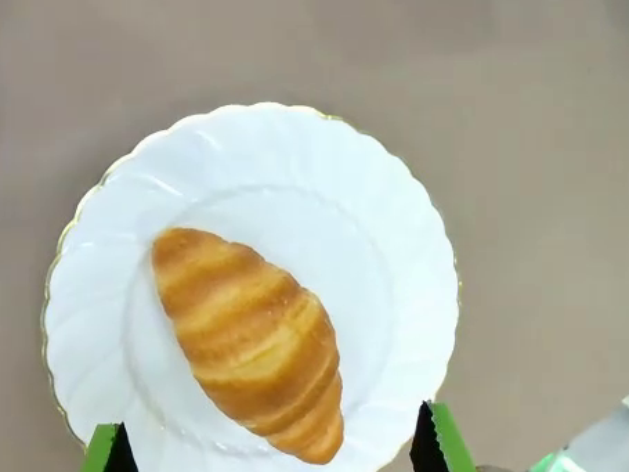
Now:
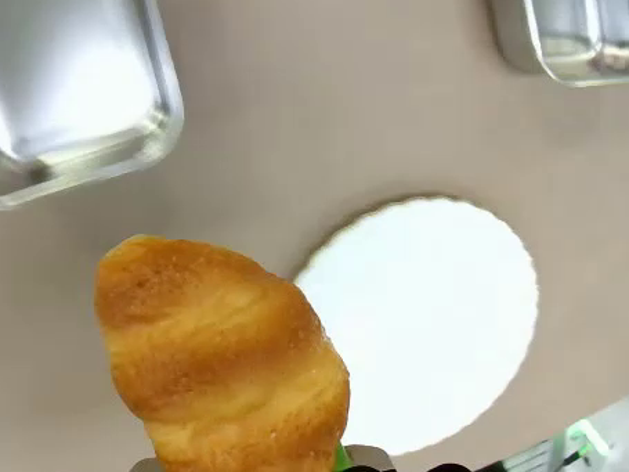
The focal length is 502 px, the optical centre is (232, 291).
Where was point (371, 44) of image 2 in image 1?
out of view
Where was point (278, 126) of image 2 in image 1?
[27, 36]
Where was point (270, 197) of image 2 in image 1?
[20, 127]
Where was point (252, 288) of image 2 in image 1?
moved
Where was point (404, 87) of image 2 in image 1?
out of view
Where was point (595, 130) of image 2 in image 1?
[491, 31]
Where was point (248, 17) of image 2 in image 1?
out of view
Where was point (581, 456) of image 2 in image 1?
out of view
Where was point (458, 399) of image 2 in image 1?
[361, 424]
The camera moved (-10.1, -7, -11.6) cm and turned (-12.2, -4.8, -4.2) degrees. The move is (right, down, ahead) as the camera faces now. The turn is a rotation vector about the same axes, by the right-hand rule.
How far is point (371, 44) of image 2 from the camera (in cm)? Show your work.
Match in image 1: out of view, so can't triangulate
Depth by eye ≈ 28.3 cm
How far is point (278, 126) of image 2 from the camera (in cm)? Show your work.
Match in image 1: (27, 36)
Lens distortion: too large to triangulate
Depth by eye ≈ 30.0 cm
